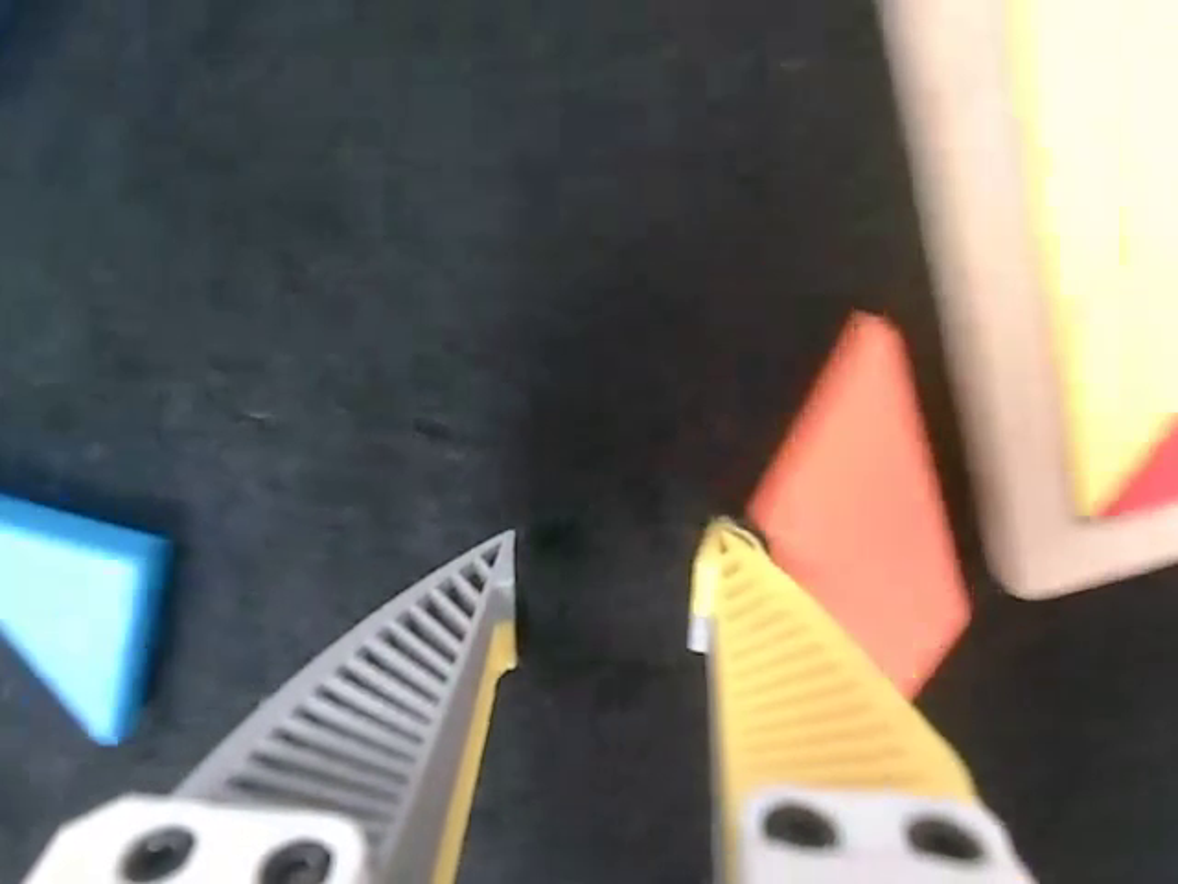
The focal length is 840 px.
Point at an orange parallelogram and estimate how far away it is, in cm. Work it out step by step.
Pixel: (858, 498)
Opposite edges: (765, 535), (942, 491)
Size in the image = sqrt((942 - 765)^2 + (535 - 491)^2) = 182 px
True size: about 2.7 cm
Distance from the camera = focal length * true size / size in the image = 840 * 2.7 / 182 = 12.5 cm
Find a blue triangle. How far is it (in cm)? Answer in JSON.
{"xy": [83, 601], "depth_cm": 12.1}
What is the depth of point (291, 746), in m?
0.085
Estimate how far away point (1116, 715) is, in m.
0.143
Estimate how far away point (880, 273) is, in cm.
11.4
